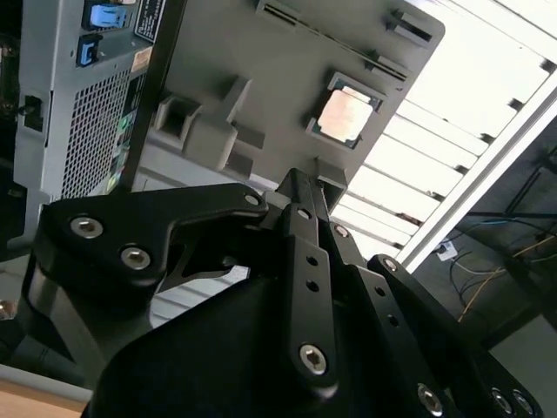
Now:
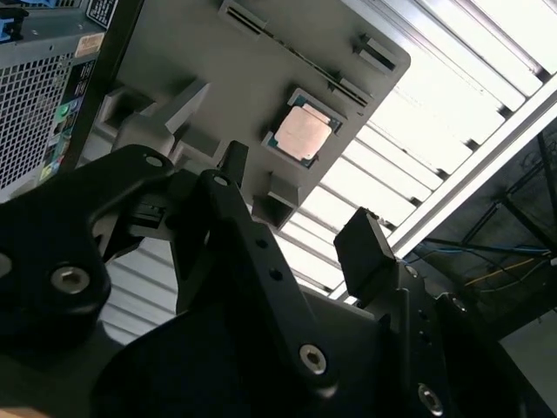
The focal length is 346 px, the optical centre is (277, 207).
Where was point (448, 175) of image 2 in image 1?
[493, 138]
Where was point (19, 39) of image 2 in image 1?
[95, 61]
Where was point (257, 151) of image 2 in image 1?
[301, 139]
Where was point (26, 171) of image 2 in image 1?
[98, 182]
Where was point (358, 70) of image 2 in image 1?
[393, 46]
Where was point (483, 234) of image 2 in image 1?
[527, 202]
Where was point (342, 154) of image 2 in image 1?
[384, 132]
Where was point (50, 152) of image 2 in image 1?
[114, 164]
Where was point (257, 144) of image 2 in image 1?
[301, 132]
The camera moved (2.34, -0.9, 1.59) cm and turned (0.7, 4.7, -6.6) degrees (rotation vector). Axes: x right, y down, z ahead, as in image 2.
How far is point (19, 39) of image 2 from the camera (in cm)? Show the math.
Same point in image 1: (95, 61)
Lens distortion: small
Corrected for the turn = (95, 61) rotated by (-0.7, -4.7, 6.6) degrees = (77, 37)
Shift in x = 77 - 19 = 58 px
Pixels from centre = 77 - 277 = -200 px
Depth = (focal length * move right - pixels from centre * move ahead) / shift = (346 * 2.34 - (-200) * 1.59) / 58 = (809.64 - (-318)) / 58 = 1127.64 / 58 = 19.4 cm
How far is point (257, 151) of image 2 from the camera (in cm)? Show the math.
Same point in image 1: (301, 139)
Lens distortion: small
Corrected for the turn = (301, 139) rotated by (-0.7, -4.7, 6.6) degrees = (280, 145)
Shift in x = 280 - 257 = 23 px
Pixels from centre = 280 - 277 = 3 px
Depth = (focal length * move right - pixels from centre * move ahead) / shift = (346 * 2.34 - 3 * 1.59) / 23 = (809.64 - 4.77) / 23 = 804.87 / 23 = 35.0 cm
